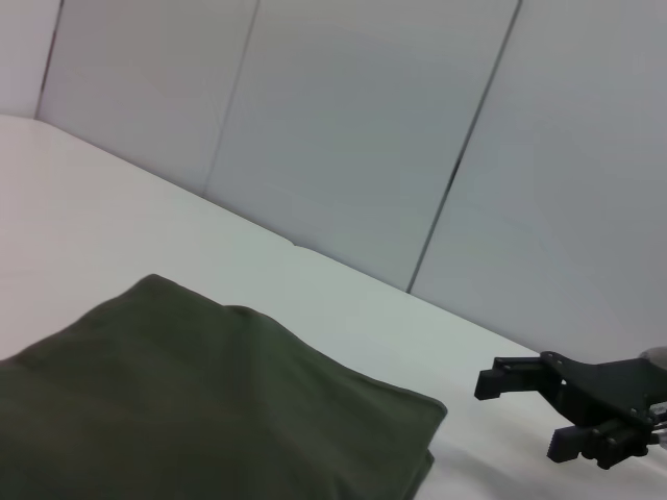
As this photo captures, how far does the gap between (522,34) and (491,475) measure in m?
0.56

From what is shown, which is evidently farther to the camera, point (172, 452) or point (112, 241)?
point (112, 241)

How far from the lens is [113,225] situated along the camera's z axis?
0.72m

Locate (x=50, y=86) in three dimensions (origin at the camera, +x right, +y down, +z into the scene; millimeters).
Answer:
(-479, -291, 1114)

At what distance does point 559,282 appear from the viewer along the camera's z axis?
802 millimetres

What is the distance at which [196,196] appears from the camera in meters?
1.01

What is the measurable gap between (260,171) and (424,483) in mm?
639

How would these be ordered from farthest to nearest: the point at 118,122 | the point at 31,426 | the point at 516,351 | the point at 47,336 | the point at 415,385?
1. the point at 118,122
2. the point at 516,351
3. the point at 415,385
4. the point at 47,336
5. the point at 31,426

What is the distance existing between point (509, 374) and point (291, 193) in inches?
21.73

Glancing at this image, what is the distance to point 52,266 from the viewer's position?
21.77 inches

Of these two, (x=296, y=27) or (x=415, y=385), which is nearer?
(x=415, y=385)

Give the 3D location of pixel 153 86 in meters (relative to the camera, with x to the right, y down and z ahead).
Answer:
(-0.278, -0.271, 1.032)

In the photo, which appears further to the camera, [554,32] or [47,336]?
[554,32]

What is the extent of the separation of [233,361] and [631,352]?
53.1 centimetres

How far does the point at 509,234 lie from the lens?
0.82 metres

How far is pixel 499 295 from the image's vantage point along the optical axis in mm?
835

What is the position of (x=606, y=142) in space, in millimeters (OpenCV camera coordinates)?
(332, -134, 762)

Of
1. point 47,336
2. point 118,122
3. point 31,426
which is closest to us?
point 31,426

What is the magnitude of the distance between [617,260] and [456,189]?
0.698 feet

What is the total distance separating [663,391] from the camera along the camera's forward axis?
440 mm

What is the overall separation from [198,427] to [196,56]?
0.74 metres

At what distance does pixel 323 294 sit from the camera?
74.7 cm

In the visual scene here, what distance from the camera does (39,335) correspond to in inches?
16.91
